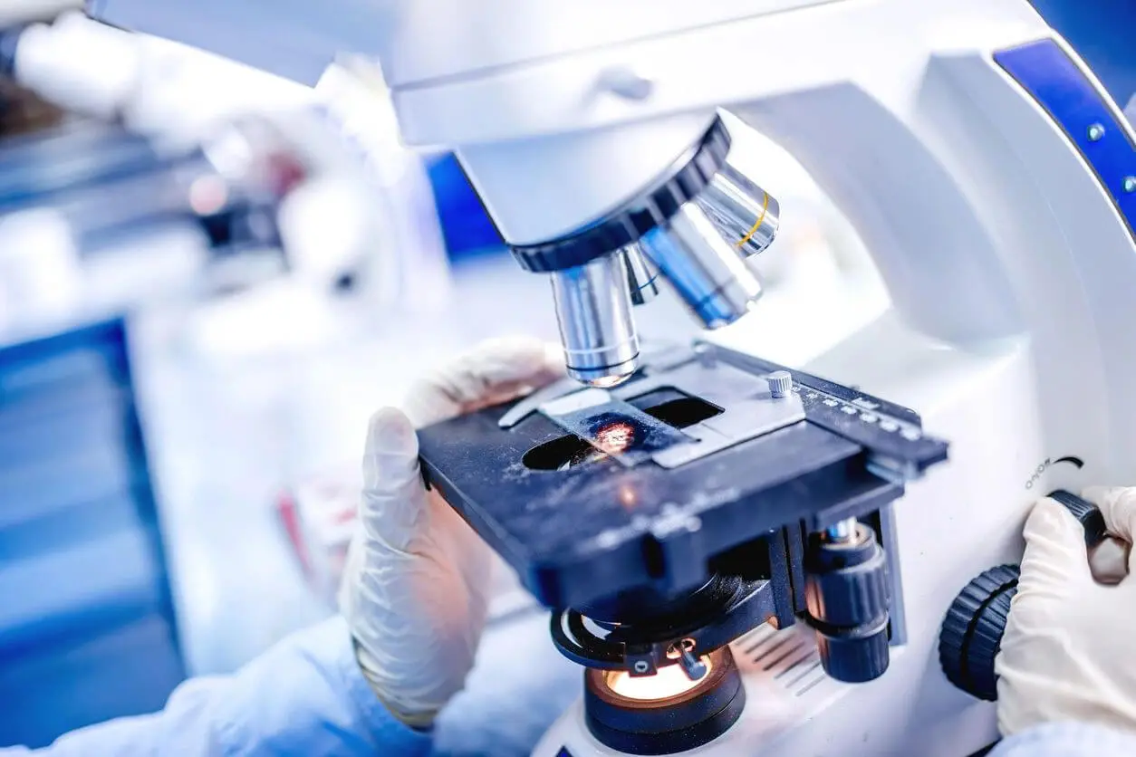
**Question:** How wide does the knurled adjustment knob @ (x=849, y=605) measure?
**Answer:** Approximately 0.023 metres

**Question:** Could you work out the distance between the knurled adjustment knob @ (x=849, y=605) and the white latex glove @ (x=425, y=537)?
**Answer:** Approximately 0.181 metres

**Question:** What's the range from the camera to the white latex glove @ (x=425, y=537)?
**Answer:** Approximately 0.510 metres

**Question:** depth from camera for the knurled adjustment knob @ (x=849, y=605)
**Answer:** Approximately 0.387 metres

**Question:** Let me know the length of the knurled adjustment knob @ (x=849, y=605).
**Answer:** Approximately 0.041 metres

